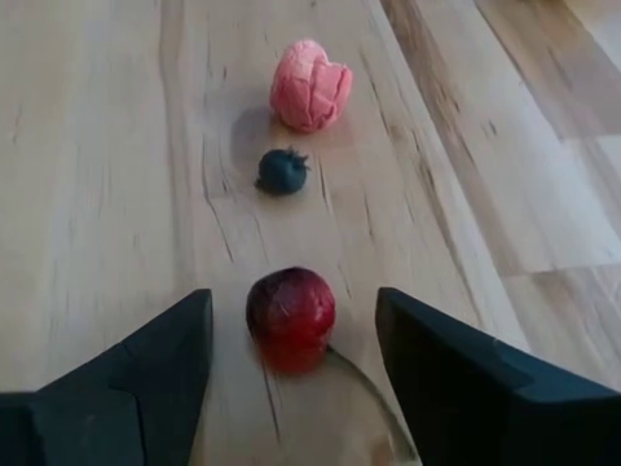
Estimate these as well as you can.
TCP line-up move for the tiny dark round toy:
Left by 4 millimetres; up by 30 millimetres
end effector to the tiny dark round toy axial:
34 millimetres
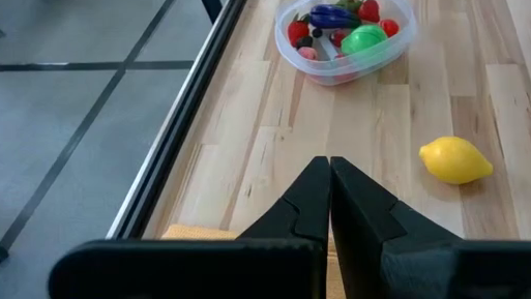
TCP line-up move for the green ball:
Right by 68 millimetres; up by 10 millimetres
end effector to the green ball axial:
324 millimetres
